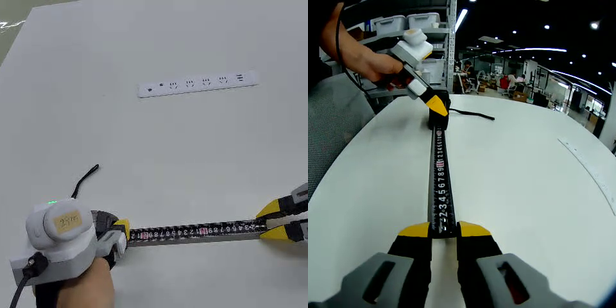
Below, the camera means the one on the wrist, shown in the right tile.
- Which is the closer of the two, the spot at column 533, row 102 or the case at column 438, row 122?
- The nearer one is the case at column 438, row 122.
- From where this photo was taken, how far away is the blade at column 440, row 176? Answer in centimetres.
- 17.0 cm or so.
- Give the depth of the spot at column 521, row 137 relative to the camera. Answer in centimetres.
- 31.7 cm.
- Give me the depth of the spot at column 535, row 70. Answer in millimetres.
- Estimated at 4422 mm.
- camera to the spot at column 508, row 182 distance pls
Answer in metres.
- Its depth is about 0.188 m.
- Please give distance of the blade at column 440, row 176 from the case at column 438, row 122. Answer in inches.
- approx 6.1 in
